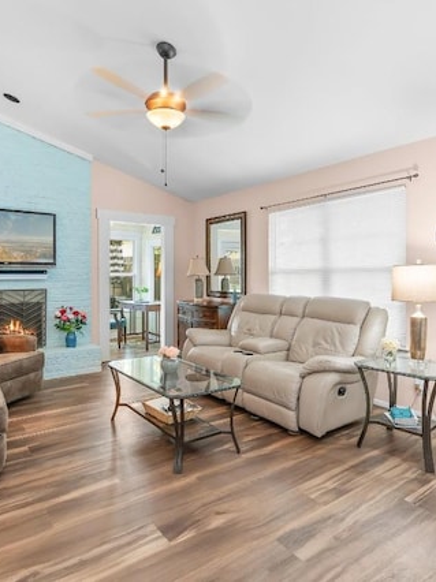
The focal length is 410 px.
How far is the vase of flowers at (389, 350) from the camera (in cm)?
309.2
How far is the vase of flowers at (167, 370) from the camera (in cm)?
323.0
